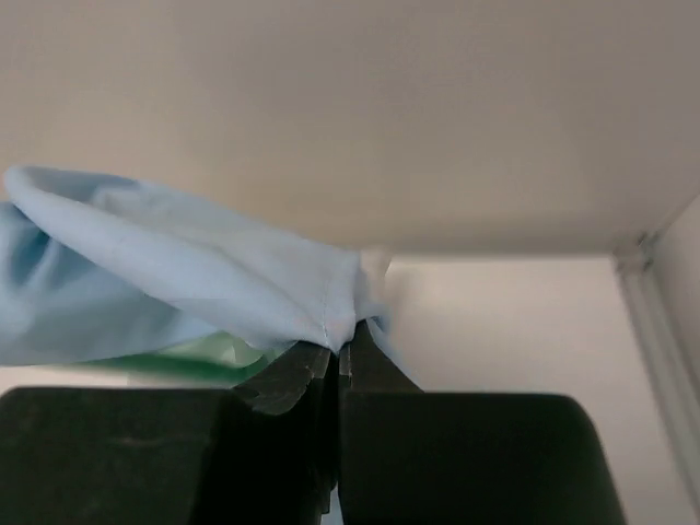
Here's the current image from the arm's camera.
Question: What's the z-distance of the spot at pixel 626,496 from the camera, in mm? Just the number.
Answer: 516

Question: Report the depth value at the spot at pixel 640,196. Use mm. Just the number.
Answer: 574

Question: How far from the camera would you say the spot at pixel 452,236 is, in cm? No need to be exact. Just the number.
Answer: 66

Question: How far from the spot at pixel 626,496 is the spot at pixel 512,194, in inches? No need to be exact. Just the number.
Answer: 16

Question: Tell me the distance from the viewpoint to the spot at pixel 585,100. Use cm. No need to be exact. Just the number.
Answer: 44

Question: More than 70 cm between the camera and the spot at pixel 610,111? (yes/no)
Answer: no

